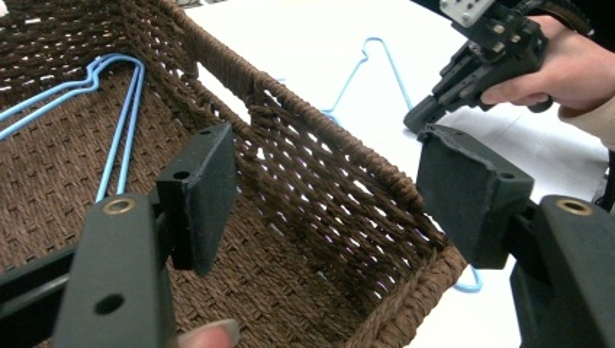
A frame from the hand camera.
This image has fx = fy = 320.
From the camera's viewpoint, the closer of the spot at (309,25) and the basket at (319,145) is the basket at (319,145).
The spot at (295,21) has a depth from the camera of 49.8 cm.
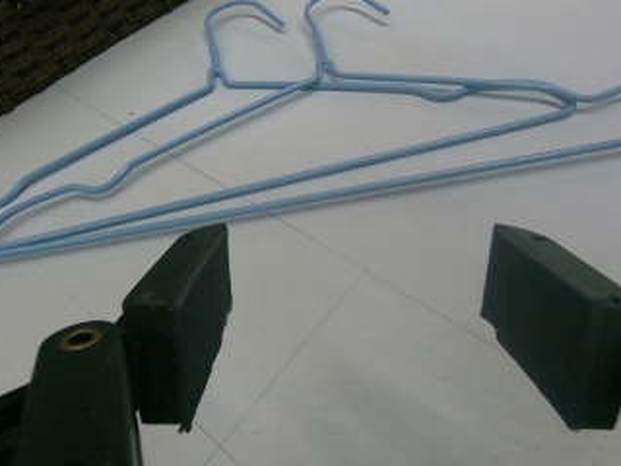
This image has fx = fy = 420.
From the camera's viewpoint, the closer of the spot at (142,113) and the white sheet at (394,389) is the white sheet at (394,389).
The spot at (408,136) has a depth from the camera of 23.7 cm.
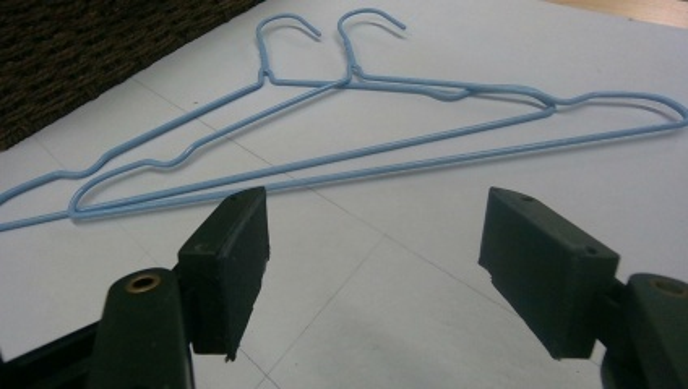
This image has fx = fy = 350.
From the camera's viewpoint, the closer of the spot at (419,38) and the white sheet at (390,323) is the white sheet at (390,323).
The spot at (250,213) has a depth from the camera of 8.7 cm.
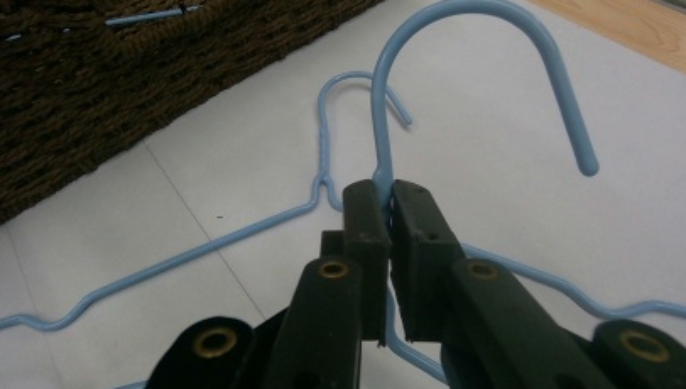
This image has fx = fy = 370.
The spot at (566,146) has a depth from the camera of 21.8 cm.
